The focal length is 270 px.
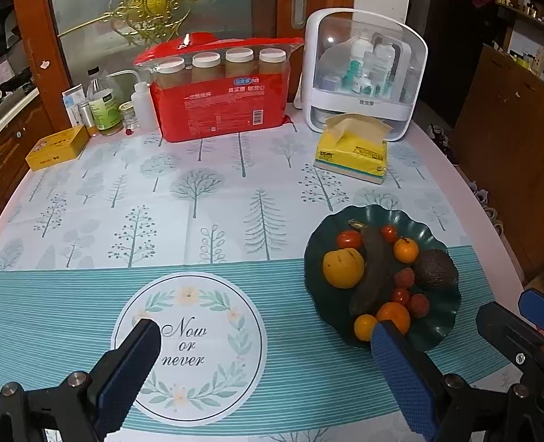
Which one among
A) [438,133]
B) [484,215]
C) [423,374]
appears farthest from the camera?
[438,133]

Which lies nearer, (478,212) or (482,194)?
(478,212)

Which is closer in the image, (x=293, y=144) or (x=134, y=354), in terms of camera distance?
(x=134, y=354)

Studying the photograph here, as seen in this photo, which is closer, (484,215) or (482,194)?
(484,215)

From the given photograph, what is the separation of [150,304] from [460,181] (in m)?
0.68

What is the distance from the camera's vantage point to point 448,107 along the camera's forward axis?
2279 millimetres

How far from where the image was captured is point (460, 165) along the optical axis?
71.67 inches

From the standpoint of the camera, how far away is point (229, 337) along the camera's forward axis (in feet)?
1.00

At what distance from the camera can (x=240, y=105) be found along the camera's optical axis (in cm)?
53.6

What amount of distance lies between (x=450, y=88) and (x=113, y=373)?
319.8cm

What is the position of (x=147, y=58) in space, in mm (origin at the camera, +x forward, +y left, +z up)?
(409, 227, 314)

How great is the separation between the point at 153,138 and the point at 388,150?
21.66 inches

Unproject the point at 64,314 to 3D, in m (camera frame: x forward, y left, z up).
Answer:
(0.301, 0.310, -0.130)

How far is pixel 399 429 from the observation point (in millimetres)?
224

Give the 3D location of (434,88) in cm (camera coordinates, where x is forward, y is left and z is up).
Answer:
(241.2, -182.3, 153.1)

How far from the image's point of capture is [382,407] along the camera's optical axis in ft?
0.81

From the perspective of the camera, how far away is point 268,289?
0.35 m

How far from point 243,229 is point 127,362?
0.34m

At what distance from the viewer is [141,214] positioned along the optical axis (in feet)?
1.41

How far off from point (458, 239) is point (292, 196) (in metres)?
0.32

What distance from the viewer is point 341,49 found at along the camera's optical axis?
48.5 cm

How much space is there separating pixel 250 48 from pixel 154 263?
43.3 centimetres

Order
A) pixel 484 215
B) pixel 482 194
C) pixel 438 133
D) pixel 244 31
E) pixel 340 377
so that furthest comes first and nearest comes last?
pixel 438 133, pixel 482 194, pixel 244 31, pixel 484 215, pixel 340 377
